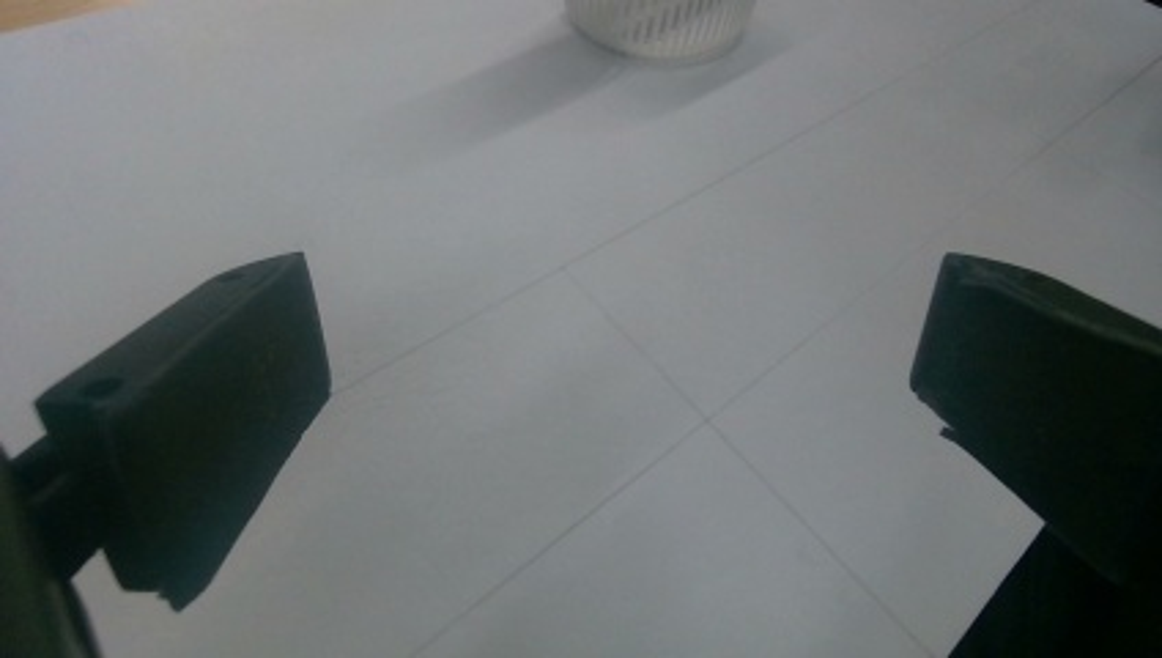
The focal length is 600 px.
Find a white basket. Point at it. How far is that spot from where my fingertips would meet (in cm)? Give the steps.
Where the fingertips would meet: pixel (607, 303), depth ≈ 10.8 cm
White basket: pixel (650, 28), depth ≈ 34.3 cm
Forward = object depth - fingertip depth = 34.3 - 10.8 = 23.5 cm
Right of the fingertips ≈ 3.6 cm
Down from the fingertips ≈ -17.0 cm
Distance = √(forward² + right² + down²) = √(23.5² + 3.6² + (-17.0)²) = 29.2 cm
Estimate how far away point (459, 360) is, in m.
0.237
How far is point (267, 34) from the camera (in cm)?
34.2
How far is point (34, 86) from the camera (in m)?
0.297
